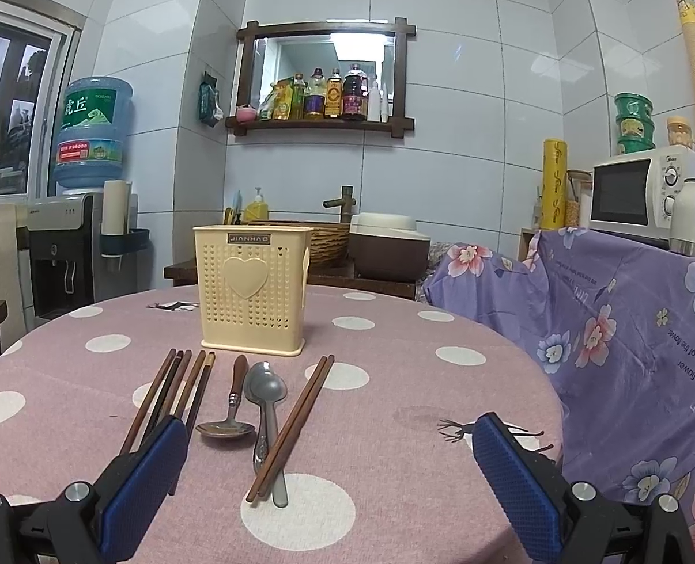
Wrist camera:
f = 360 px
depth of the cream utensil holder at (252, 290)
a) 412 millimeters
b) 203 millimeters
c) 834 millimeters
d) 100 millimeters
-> a
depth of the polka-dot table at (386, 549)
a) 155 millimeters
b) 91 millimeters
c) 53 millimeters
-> a
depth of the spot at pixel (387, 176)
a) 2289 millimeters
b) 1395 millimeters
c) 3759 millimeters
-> b
